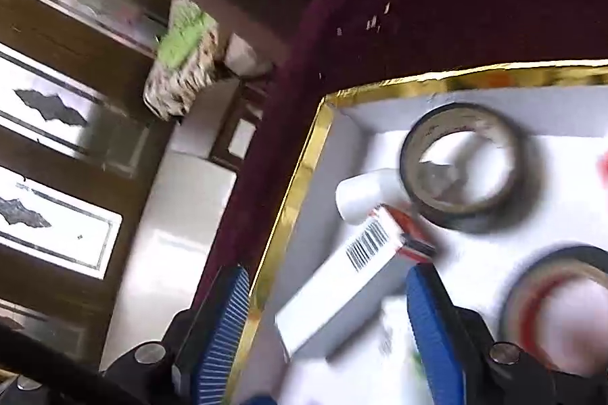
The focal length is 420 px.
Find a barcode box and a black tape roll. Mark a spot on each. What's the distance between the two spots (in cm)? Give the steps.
Barcode box: at (366, 269), depth ≈ 18.7 cm
Black tape roll: at (482, 214), depth ≈ 17.0 cm
Gap across the image ≈ 5.5 cm
Depth gap = 18.7 − 17.0 = 1.7 cm
Total distance = √(gap across the image² + depth gap²) = √(5.5² + 1.7²) = 5.8 cm
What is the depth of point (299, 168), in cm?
24.9
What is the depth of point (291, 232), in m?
0.24
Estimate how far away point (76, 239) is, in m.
2.50
